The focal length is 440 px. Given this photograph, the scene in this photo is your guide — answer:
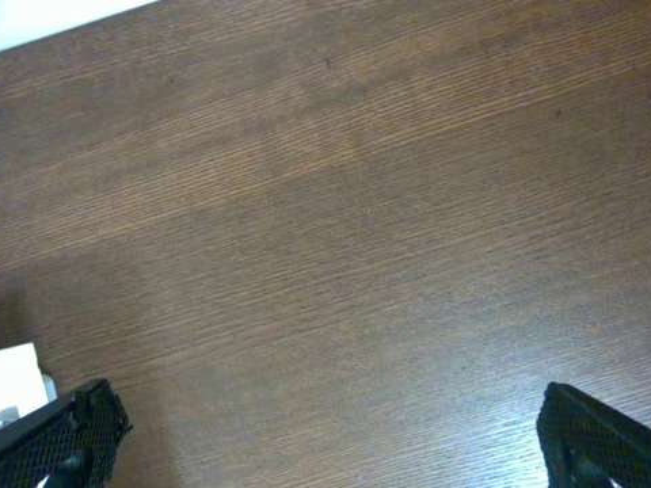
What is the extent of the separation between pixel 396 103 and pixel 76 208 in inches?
9.41

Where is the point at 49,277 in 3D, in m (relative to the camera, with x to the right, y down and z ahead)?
(-0.198, 0.024, 0.314)

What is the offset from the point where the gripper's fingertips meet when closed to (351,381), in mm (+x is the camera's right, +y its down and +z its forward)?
(18, 60, 207)

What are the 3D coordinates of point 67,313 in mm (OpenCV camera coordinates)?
(-184, 50, 313)

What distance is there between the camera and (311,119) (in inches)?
12.08

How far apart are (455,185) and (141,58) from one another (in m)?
0.239

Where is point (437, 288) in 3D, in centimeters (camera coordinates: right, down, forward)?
(7.7, 3.0, 30.0)

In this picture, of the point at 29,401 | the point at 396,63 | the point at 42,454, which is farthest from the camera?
the point at 396,63

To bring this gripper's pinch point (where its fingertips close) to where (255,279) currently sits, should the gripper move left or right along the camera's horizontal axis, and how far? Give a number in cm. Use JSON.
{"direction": "left", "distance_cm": 4.9}

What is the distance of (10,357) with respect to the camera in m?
0.260

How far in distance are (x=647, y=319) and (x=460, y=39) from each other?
0.228 m

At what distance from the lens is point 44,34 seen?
317 millimetres

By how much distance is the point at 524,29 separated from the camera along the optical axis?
0.301 m

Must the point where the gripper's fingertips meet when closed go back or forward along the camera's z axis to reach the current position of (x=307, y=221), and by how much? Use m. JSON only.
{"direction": "forward", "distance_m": 0.211}

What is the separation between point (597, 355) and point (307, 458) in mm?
209

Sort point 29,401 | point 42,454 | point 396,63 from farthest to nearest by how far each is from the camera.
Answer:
point 396,63 > point 29,401 > point 42,454

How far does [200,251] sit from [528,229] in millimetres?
227

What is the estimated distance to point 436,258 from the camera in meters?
0.301

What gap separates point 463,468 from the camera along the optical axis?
297 millimetres

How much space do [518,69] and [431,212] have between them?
11.5cm

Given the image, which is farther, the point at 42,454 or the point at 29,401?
the point at 29,401

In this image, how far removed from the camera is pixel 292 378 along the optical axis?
304mm

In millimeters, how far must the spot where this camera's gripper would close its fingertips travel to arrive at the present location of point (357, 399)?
220

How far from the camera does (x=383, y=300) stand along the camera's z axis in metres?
0.302

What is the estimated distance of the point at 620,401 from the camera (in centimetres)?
29.2
